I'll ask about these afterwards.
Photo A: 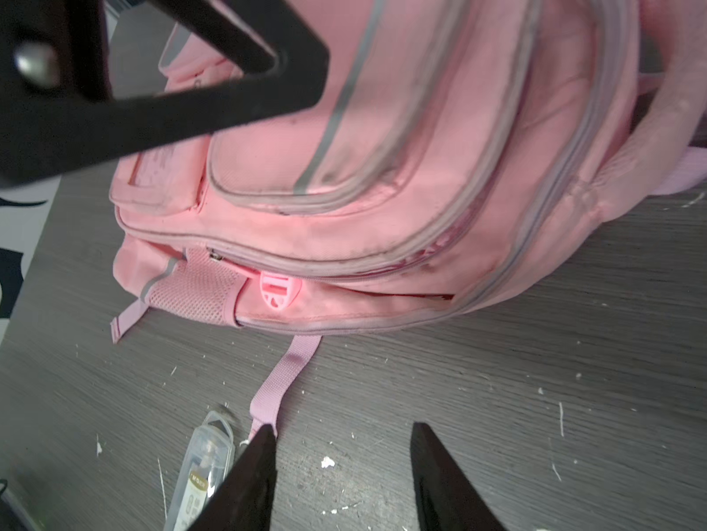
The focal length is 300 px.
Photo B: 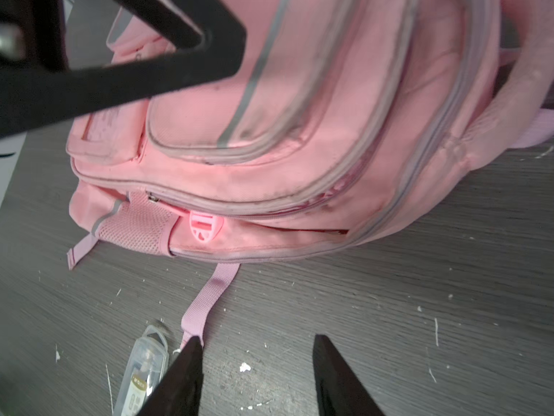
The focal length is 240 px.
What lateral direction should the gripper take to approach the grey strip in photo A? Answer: Left
